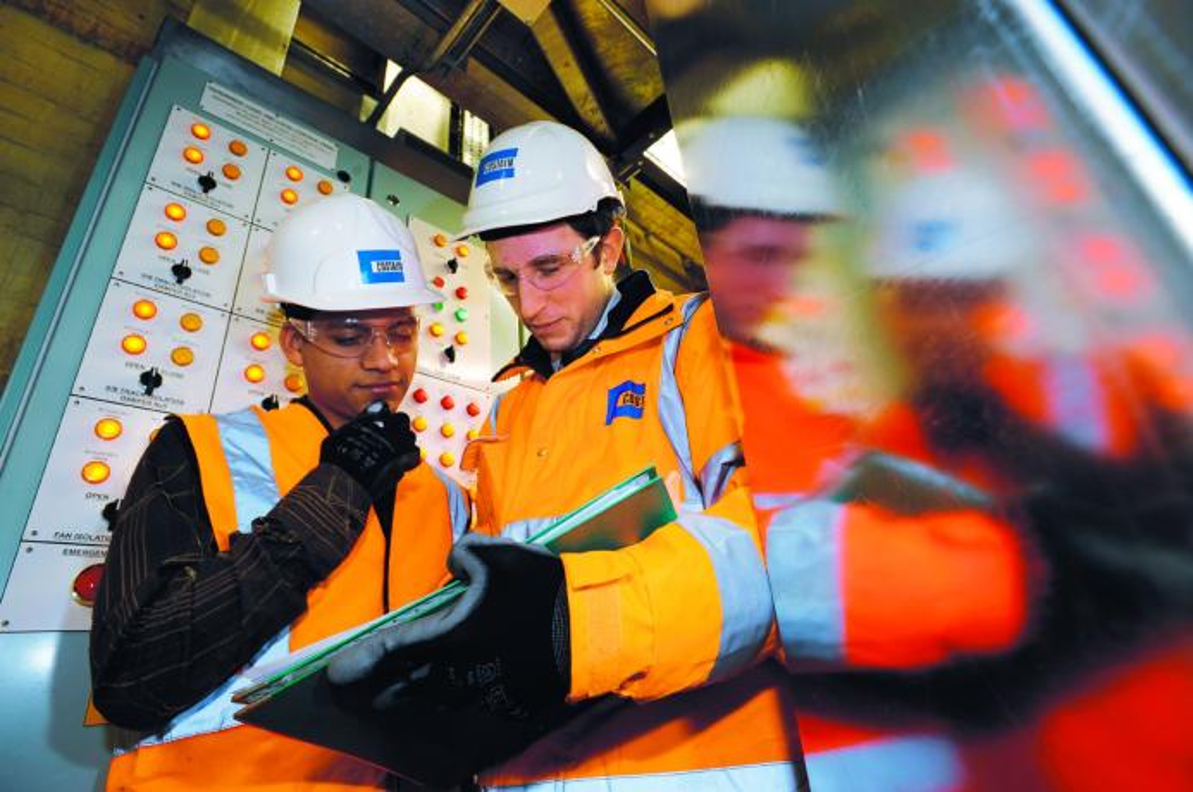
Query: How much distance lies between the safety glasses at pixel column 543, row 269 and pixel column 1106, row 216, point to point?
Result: 72.0 cm.
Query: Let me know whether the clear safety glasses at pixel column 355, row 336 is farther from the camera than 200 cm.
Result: No.
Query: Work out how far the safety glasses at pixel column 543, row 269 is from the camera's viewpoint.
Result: 92.1 cm.
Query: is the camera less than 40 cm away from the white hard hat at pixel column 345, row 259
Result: No.
